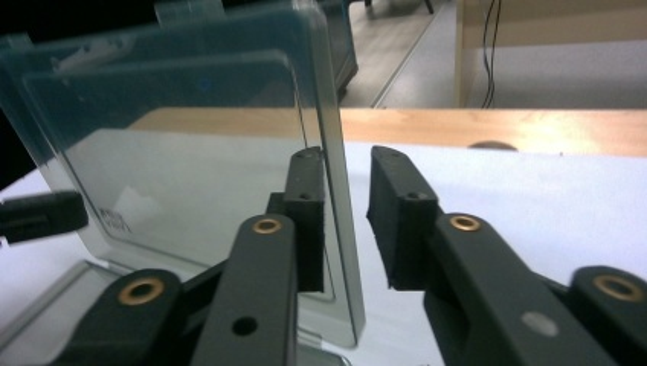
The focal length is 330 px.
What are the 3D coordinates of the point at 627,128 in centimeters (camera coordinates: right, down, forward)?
(26.6, -4.7, 28.8)

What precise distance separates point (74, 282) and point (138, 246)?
0.044 metres

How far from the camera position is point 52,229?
206 mm

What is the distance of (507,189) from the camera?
0.241 metres

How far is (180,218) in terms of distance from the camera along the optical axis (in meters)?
0.194

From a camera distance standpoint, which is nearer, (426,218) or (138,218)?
(426,218)

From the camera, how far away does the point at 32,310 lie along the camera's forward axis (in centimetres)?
20.0

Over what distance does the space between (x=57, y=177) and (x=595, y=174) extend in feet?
1.231

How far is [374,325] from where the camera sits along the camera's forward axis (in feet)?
0.614

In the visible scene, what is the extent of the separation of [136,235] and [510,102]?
5.585 ft

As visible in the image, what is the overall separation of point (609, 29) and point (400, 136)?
3.878ft

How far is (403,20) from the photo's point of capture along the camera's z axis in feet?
9.492

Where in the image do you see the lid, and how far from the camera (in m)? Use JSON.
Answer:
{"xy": [176, 130], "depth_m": 0.166}

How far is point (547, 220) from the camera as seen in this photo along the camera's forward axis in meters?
0.214

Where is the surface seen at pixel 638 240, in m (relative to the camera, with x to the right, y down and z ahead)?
(0.181, 0.033, 0.190)

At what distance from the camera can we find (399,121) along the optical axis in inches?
15.07

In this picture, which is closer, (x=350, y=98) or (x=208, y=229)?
(x=208, y=229)

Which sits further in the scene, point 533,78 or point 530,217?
point 533,78
